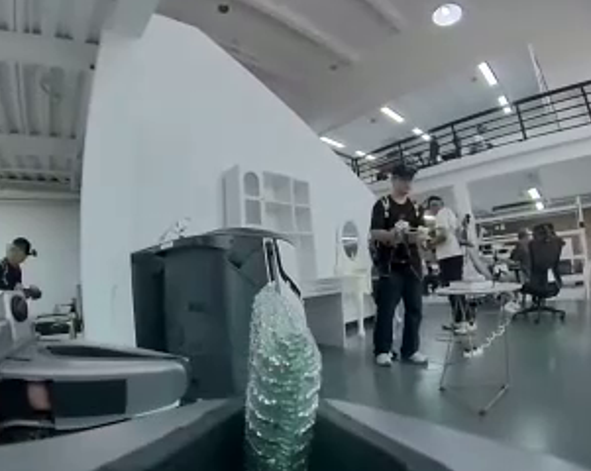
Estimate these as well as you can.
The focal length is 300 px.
Question: what's the real distance the point at (x=173, y=159) to the point at (x=411, y=209)
Roughly is fine. Tell me briefly.
Answer: Roughly 2.0 metres in a straight line.

Question: Can you tell how far the point at (x=540, y=332) is from the camera? Roughly is fine. Tell me briefly.
Answer: Estimated at 2.4 metres.

Question: For this image, determine the depth of the point at (x=173, y=159). Roughly is fine. Tell me briefly.
Answer: The point at (x=173, y=159) sits about 2.4 metres away.

